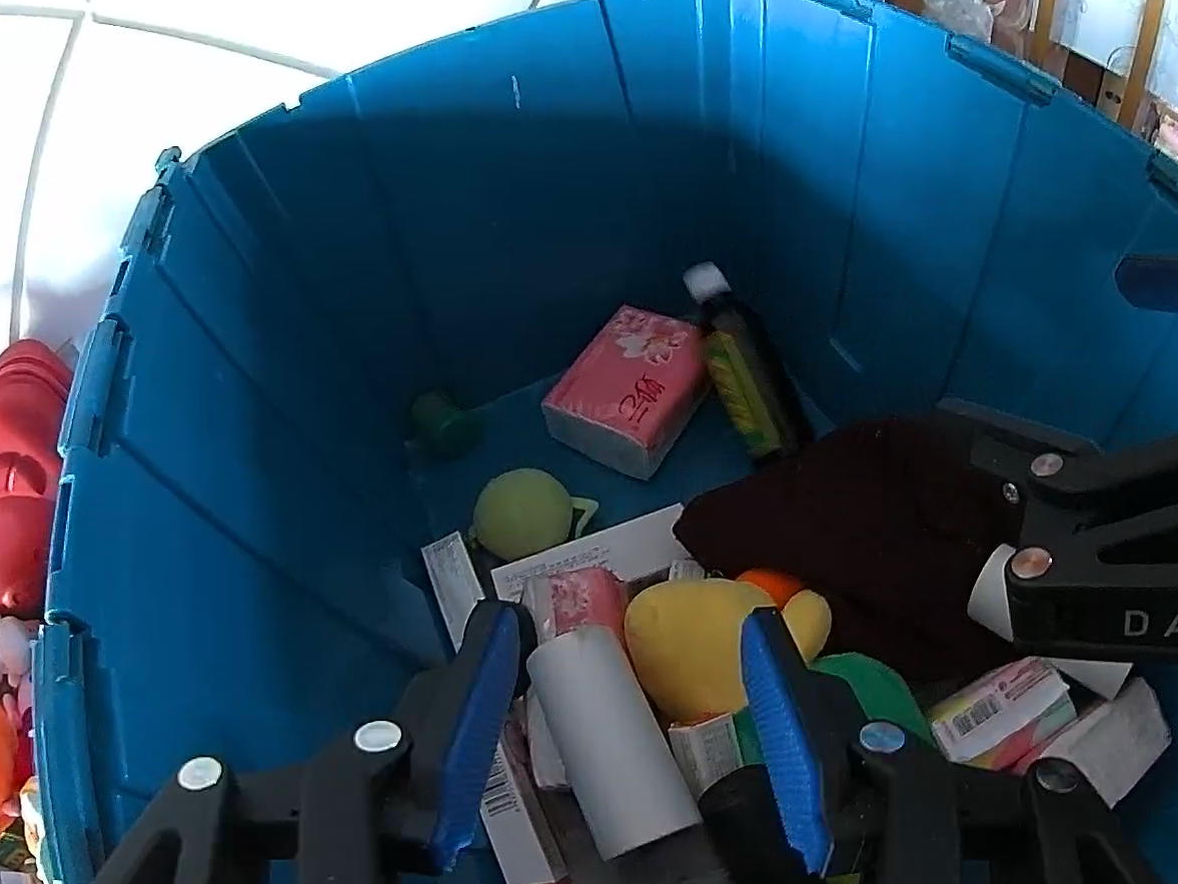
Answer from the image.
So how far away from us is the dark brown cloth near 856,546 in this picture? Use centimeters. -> approximately 30.2 centimeters
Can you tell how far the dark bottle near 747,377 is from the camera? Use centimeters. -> approximately 40.6 centimeters
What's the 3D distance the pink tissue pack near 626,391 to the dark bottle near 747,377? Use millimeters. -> approximately 83 millimeters
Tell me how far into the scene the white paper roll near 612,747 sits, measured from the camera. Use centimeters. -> approximately 23.0 centimeters
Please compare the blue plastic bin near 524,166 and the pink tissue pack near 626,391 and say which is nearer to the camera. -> the blue plastic bin
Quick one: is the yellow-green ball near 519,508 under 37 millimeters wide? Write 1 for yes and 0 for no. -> 0
